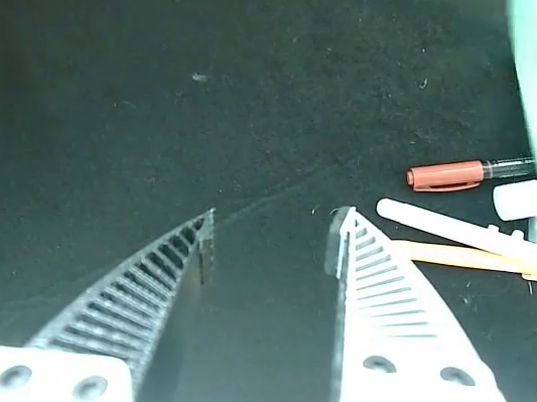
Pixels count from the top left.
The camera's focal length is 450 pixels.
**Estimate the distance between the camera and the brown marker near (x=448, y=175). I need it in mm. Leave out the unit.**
280

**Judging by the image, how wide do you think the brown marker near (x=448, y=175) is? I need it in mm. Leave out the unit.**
17

